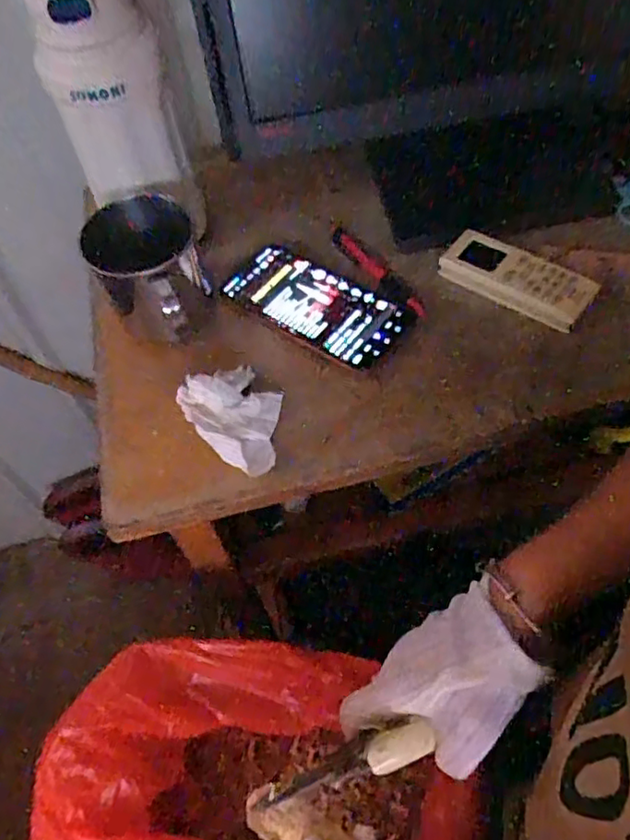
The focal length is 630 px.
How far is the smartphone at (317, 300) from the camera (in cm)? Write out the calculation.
Edge pixels: (234, 268), (394, 348)
Actual size across the line of sight: about 15.1 cm
Apparent size = sqrt((394 - 234)^2 + (348 - 268)^2) = 179 px
Depth = focal length * actual size / apparent size = 630 * 15.1 / 179 = 53.1 cm
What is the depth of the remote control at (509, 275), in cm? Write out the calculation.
Edge pixels: (446, 250), (586, 311)
Actual size across the line of sight: about 12.6 cm
Apparent size = sqrt((586 - 446)^2 + (311 - 250)^2) = 153 px
Depth = focal length * actual size / apparent size = 630 * 12.6 / 153 = 51.9 cm
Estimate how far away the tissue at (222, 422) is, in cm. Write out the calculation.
Edge pixels: (247, 366), (247, 475)
Actual size across the line of sight: about 8.2 cm
Apparent size = 475 - 366 = 109 px
Depth = focal length * actual size / apparent size = 630 * 8.2 / 109 = 47.4 cm
